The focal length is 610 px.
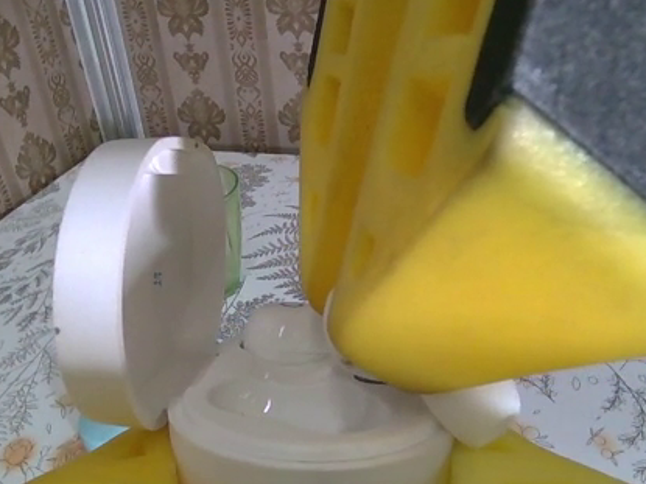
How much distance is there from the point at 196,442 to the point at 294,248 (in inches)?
18.40

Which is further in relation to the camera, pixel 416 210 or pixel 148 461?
pixel 148 461

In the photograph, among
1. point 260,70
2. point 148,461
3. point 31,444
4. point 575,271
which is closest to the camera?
point 575,271

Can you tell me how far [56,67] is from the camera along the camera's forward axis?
2.324 ft

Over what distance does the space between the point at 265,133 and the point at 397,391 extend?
718mm

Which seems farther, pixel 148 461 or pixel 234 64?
pixel 234 64

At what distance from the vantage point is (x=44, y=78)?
69.0cm

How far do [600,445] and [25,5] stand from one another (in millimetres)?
684

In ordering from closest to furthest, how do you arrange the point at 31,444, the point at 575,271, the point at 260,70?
the point at 575,271 → the point at 31,444 → the point at 260,70

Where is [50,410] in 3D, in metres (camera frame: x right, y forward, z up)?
(-0.177, 0.390, -0.109)

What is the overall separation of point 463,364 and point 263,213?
53.8 centimetres

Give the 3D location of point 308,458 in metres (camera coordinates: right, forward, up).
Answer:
(-0.002, 0.067, -0.024)

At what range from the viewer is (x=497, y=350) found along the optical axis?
61 mm

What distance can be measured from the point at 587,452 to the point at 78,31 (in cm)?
70.1

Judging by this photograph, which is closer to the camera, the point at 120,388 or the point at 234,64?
the point at 120,388

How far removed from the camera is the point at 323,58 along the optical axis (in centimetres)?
9.3

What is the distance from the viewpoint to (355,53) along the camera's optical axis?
7.6 cm

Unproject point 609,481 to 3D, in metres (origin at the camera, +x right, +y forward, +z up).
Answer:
(0.033, 0.070, -0.027)

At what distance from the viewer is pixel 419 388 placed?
0.234ft

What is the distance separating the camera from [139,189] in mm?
72

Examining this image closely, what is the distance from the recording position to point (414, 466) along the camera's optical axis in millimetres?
70

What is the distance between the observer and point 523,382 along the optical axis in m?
0.39

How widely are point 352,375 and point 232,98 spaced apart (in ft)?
2.35
